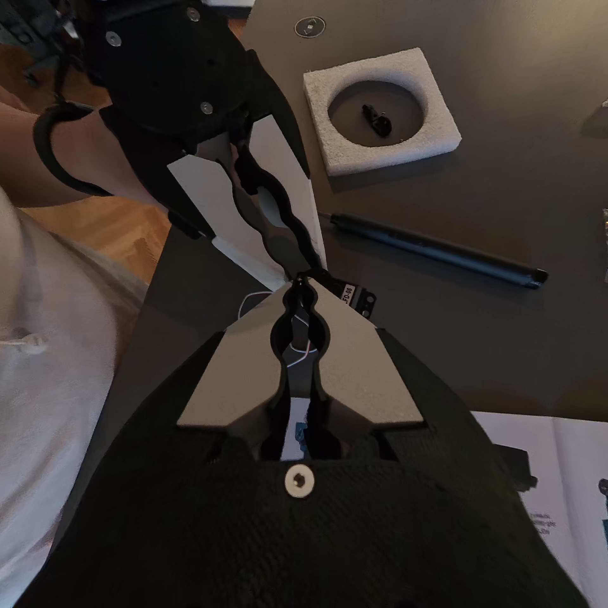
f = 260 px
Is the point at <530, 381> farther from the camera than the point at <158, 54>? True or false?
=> True.
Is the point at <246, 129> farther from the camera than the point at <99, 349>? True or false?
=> False.
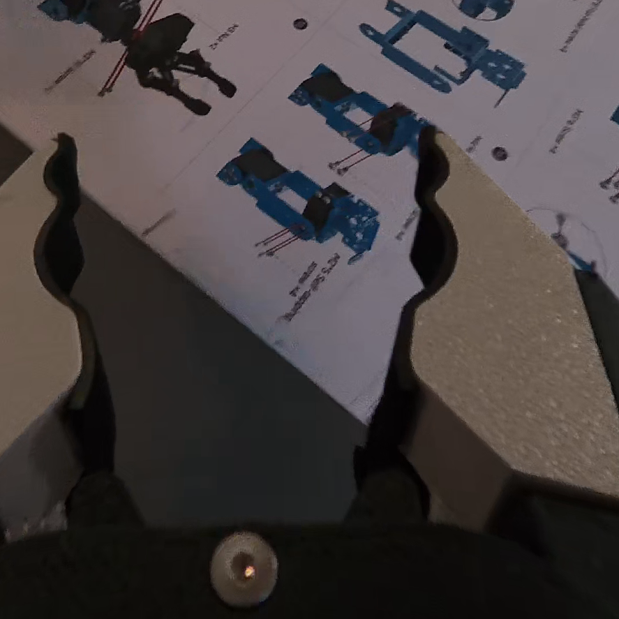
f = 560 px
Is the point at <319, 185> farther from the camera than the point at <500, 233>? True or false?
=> True.
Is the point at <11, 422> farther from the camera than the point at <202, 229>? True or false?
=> False.
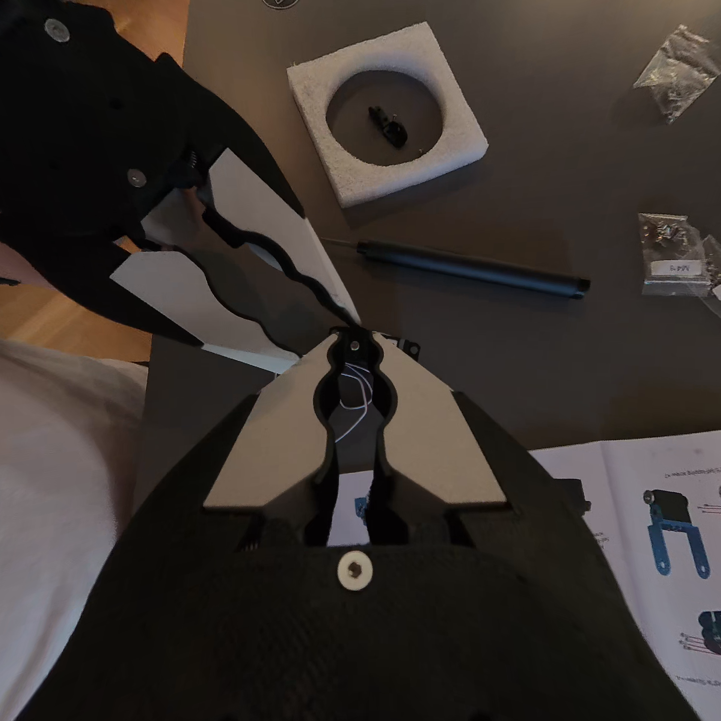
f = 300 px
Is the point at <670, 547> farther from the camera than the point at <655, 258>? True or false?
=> False.
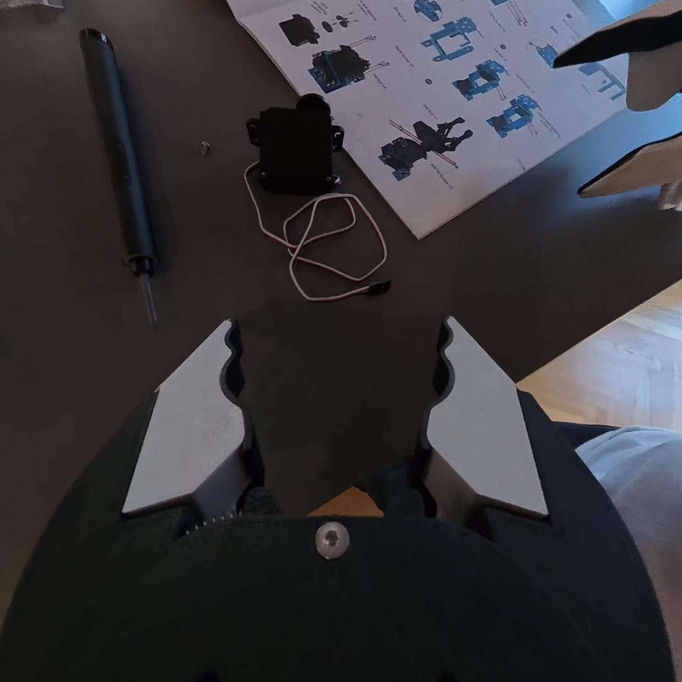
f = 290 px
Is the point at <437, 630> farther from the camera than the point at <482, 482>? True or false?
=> False.
